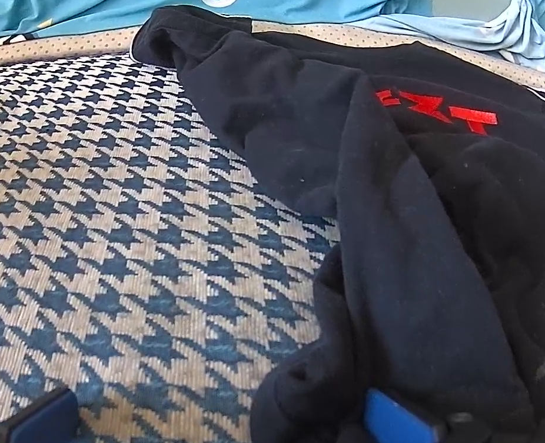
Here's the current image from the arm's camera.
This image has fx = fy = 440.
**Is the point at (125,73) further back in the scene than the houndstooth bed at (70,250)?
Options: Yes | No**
Yes

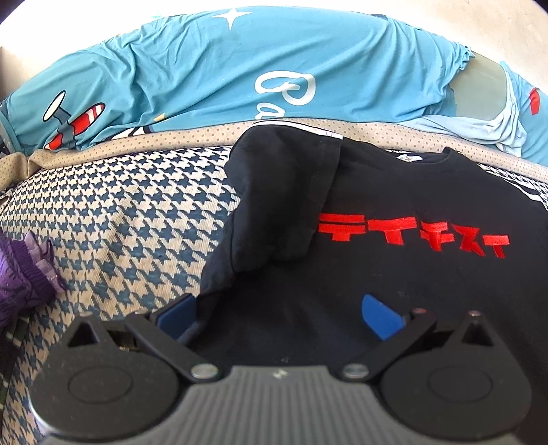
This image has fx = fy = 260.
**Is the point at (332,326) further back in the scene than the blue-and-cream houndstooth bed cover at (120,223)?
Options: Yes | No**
No

